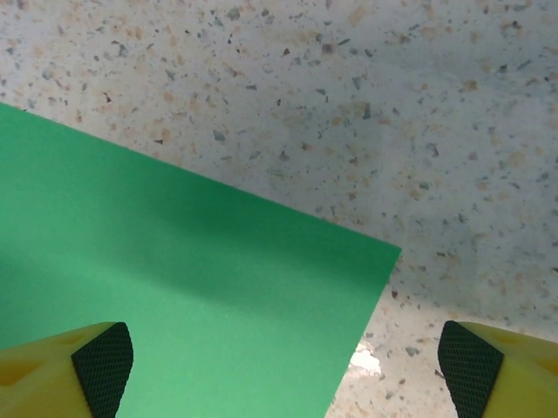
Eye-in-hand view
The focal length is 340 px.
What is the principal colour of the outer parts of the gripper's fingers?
Yellow.
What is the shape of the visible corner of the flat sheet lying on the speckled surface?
The visible corner is angular and pointed, with two straight edges meeting at it.
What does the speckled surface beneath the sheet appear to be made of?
Terrazzo or a similar speckled stone.
Estimate the true distance between the spot at pixel (492, 172) and the paper at (192, 305). Measure in m.
~0.104 m
